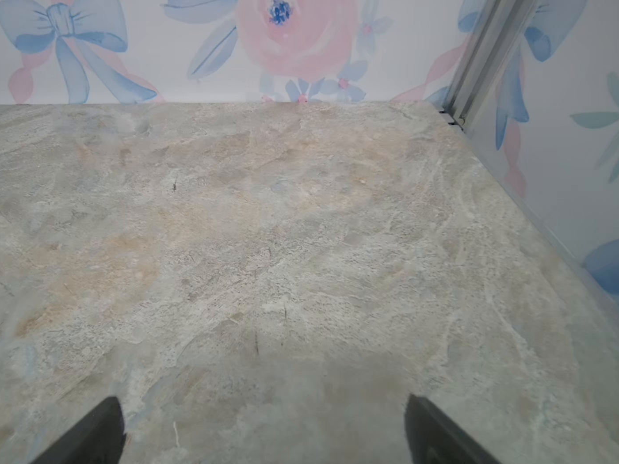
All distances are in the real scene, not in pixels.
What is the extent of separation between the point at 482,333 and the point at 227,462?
0.551 feet

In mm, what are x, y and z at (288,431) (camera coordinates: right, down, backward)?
(-12, 96, -149)

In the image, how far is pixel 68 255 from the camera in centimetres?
19.7

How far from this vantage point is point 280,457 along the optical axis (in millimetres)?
142

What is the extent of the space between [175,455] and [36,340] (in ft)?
0.362

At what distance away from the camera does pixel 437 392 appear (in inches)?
6.91

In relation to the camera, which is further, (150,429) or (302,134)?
(302,134)

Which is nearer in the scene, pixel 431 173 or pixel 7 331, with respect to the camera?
pixel 7 331

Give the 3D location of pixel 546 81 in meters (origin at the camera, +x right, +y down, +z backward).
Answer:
(0.243, -0.146, -0.359)

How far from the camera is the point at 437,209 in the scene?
0.279 meters

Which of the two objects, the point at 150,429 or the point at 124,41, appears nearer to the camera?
the point at 150,429

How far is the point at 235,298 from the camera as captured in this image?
195 mm

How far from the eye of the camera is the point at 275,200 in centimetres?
26.3

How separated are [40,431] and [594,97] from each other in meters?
0.480

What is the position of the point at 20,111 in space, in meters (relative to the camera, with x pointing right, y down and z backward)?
(-0.349, -0.138, -0.315)

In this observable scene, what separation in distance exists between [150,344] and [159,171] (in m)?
0.167

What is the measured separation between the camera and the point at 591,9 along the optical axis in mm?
318

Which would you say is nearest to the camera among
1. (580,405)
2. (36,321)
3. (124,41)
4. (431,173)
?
(36,321)

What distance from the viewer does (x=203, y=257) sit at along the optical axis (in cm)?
21.3

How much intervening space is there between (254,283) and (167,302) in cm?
6.0

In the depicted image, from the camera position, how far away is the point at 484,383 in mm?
183

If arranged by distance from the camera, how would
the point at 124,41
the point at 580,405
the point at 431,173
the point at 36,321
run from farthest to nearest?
the point at 124,41
the point at 431,173
the point at 580,405
the point at 36,321

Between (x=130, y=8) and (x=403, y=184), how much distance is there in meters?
0.350
